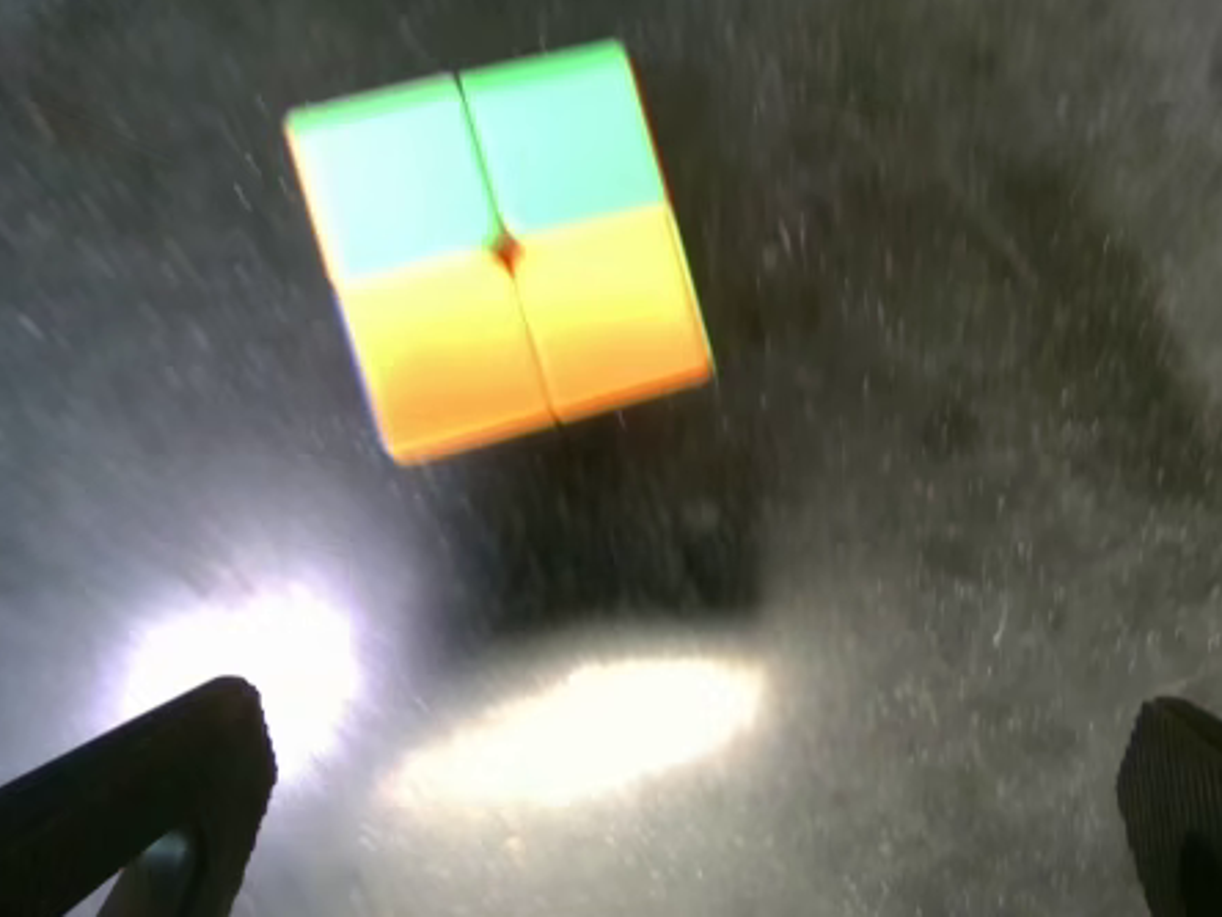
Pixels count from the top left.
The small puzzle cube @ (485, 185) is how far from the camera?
Roughly 13.0 cm.
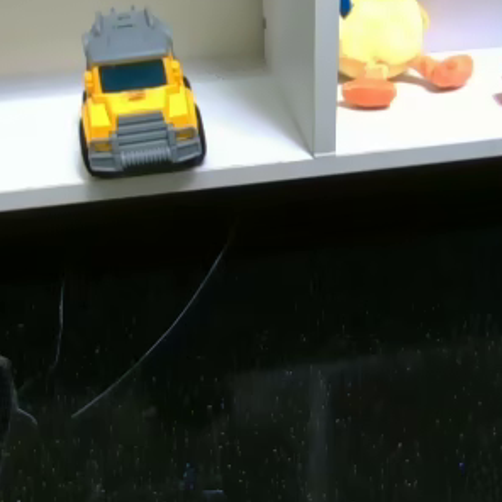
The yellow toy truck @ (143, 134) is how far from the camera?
Roughly 26.7 cm.
